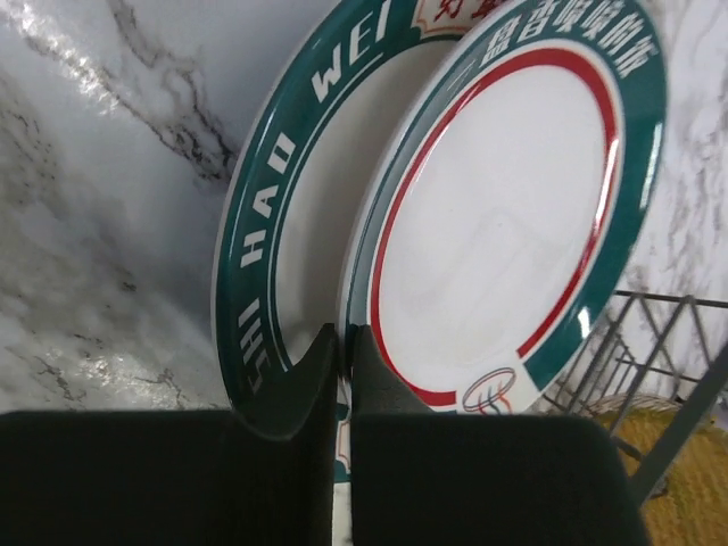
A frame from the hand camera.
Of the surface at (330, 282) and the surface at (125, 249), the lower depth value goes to the surface at (125, 249).
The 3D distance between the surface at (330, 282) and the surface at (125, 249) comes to 2.7 in.
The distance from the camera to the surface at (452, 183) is 6.9 in.
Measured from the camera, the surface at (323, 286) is 6.5 in away.
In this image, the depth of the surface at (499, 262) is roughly 8.4 in.
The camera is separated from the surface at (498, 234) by 8.1 in.
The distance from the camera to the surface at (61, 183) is 4.7 in.
